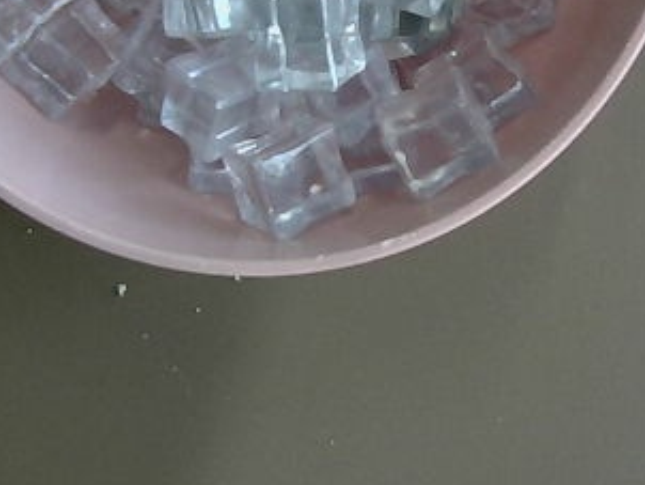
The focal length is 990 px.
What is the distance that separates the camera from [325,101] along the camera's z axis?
0.244 metres

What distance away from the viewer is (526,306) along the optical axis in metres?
0.317

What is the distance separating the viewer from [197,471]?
1.098 ft

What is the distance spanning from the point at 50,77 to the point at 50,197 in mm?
44

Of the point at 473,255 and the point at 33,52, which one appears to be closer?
the point at 33,52

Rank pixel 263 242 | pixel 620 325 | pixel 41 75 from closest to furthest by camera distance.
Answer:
pixel 263 242 < pixel 41 75 < pixel 620 325

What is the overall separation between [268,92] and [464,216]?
0.191 feet

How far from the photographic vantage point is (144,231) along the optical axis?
235mm

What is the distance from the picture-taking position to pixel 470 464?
326mm

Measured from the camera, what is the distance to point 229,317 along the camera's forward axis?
12.88 inches

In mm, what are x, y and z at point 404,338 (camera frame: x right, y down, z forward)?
(27, 31, 322)

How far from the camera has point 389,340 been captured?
32.3 cm

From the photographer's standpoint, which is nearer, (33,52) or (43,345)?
(33,52)

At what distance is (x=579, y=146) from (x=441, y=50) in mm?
79

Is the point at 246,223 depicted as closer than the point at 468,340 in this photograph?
Yes

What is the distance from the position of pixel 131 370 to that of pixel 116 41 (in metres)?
0.116

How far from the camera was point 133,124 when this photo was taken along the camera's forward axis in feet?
0.930

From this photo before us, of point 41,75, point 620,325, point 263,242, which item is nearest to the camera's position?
point 263,242

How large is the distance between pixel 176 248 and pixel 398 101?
65 mm

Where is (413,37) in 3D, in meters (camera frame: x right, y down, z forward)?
(0.022, -0.051, 0.241)

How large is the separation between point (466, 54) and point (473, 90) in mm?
13

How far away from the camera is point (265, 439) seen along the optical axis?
1.086 ft

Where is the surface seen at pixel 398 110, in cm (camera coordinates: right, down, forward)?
(1.9, -3.3, 24.4)
